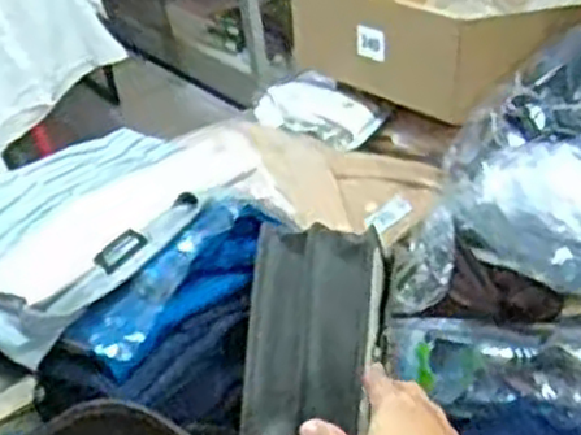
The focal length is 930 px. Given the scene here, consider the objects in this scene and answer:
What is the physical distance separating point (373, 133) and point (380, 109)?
3.0cm

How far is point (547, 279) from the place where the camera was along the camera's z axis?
79.3 centimetres

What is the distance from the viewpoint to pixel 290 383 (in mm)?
705

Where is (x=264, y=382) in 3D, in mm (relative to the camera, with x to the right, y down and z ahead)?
(-17, 125, 713)

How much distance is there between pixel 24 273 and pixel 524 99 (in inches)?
18.19

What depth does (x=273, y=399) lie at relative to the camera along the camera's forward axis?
704 millimetres

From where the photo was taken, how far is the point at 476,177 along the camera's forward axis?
2.868 feet

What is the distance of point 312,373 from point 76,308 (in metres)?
0.195

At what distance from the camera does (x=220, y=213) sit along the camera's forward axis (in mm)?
779

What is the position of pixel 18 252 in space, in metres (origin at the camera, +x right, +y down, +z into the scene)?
(-0.226, 0.033, 0.861)

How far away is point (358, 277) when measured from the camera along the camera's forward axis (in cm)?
70.6

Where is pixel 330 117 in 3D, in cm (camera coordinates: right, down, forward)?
(4.8, -10.7, 102.9)

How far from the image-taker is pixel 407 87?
0.959 metres

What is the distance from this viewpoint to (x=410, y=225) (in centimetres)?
87.5

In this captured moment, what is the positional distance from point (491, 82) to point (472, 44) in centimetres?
3.8

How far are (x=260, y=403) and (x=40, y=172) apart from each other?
14.33 inches

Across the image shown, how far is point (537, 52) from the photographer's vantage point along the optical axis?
862 millimetres

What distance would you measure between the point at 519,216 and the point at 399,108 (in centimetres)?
20.4
